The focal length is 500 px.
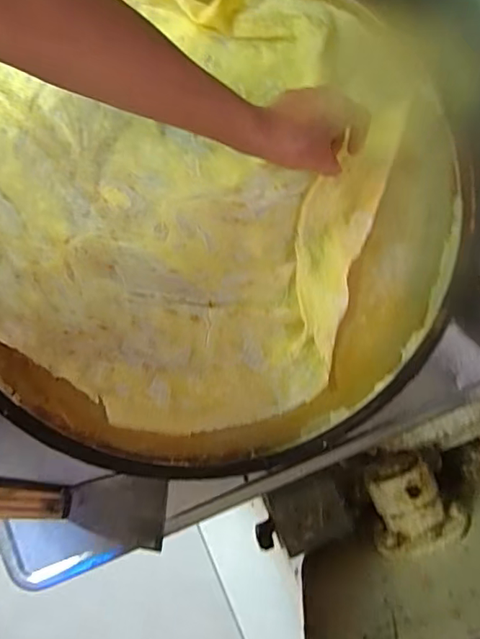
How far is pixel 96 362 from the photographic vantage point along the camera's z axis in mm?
473

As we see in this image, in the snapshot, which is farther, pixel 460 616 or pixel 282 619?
pixel 282 619

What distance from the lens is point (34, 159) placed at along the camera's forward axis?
19.02 inches

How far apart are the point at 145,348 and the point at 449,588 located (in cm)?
39.5

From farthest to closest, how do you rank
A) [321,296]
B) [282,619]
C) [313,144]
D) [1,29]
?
[282,619] > [321,296] > [313,144] > [1,29]

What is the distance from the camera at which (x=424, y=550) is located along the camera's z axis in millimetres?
623

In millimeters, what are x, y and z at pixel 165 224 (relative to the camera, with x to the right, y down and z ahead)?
(-72, -94, 482)

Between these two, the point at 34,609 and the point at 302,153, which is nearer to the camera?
the point at 302,153

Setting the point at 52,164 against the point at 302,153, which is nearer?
the point at 302,153

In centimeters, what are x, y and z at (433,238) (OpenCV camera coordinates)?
(18.9, -8.0, 48.8)

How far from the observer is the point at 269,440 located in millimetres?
477

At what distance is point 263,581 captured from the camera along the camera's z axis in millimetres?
1269

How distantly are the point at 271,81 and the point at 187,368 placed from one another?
0.988 feet

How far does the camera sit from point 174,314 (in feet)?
1.549

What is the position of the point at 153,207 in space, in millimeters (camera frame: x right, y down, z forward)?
(-84, -111, 483)

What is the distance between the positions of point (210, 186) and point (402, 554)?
1.591 feet

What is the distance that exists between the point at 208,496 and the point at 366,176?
1.126 feet

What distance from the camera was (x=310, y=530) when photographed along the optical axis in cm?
65.7

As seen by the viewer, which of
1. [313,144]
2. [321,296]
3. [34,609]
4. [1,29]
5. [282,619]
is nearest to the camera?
[1,29]

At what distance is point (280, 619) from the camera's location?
119.8 centimetres

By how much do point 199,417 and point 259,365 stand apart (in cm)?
7.3

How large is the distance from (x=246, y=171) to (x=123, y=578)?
4.073 ft

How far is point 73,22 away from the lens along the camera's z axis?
27.7cm
